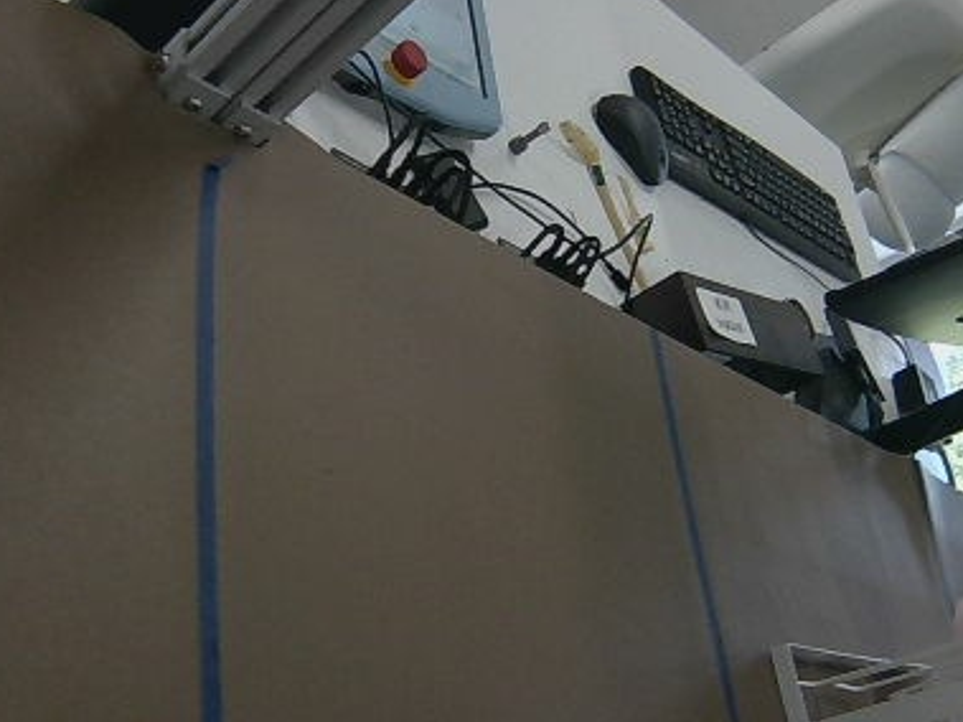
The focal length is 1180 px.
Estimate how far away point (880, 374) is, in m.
1.478
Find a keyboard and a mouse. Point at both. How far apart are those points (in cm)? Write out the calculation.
Keyboard: pixel (715, 158), depth ~ 136.3 cm
Mouse: pixel (626, 120), depth ~ 121.7 cm
Gap in the image plane ~ 12.9 cm
Depth gap = 136.3 - 121.7 = 14.6 cm
Total distance = sqrt(gap in the image plane**2 + depth gap**2) = sqrt(12.9**2 + 14.6**2) = 19.5 cm
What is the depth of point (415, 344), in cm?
68.6
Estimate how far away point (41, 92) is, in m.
0.562
